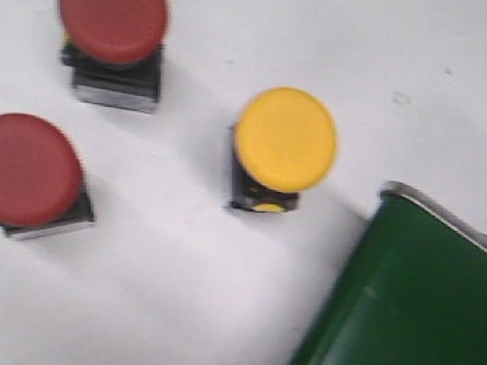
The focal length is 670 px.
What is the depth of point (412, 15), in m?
0.341
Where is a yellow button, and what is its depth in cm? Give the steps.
Pixel: (287, 135)
Endpoints: (285, 88), (285, 191)
Size in pixels = 191 - 88 = 103 px
Actual size ~ 3.8 cm
Depth = focal length * actual size / size in pixels = 670 * 3.8 / 103 = 24.7 cm
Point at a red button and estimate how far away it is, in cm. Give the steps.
Pixel: (21, 169)
Endpoints: (21, 114), (21, 225)
Size in pixels = 225 - 114 = 111 px
Actual size ~ 3.8 cm
Depth = focal length * actual size / size in pixels = 670 * 3.8 / 111 = 22.9 cm
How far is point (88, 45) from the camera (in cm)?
23.7
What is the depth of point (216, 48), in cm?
32.0
